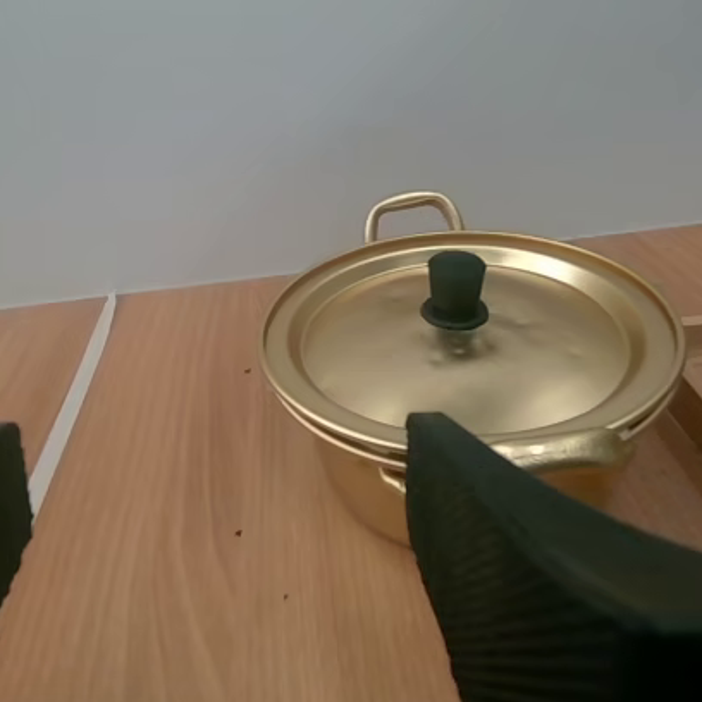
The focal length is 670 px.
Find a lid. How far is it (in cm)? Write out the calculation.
Position in the image: (520, 336)
Endpoints: (296, 280), (650, 416)
Apparent size = √((650 - 296)² + (416 - 280)²) = 379 px
Physical size ≈ 16.3 cm
Distance = focal length × physical size / apparent size = 670 × 16.3 / 379 = 28.8 cm
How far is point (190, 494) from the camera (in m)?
0.321
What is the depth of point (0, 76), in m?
0.421
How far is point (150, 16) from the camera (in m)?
0.406
